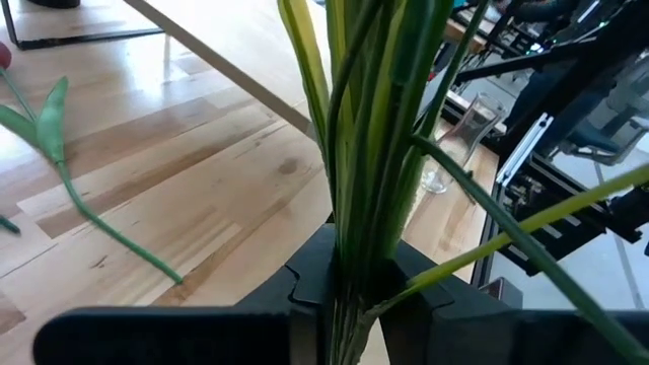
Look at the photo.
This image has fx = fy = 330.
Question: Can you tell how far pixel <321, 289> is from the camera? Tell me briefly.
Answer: 2.5 in, roughly.

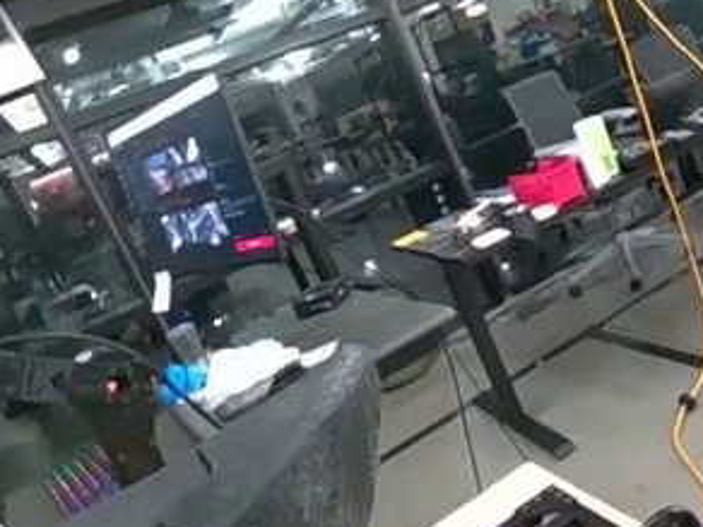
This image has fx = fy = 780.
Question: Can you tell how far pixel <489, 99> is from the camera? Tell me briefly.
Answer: 160.1 in, roughly.

